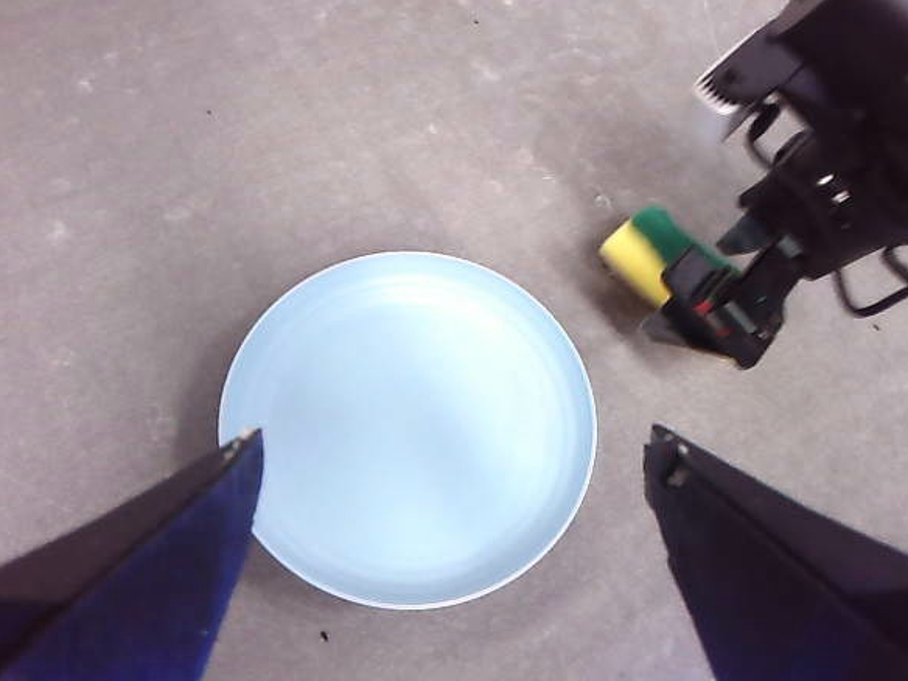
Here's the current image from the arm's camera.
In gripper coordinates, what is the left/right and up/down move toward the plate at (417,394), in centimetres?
2.1cm to the left, then 11.3cm down

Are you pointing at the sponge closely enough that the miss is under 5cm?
No

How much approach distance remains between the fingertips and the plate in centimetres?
Roughly 24.2cm

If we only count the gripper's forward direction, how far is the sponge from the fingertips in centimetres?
Roughly 29.8cm

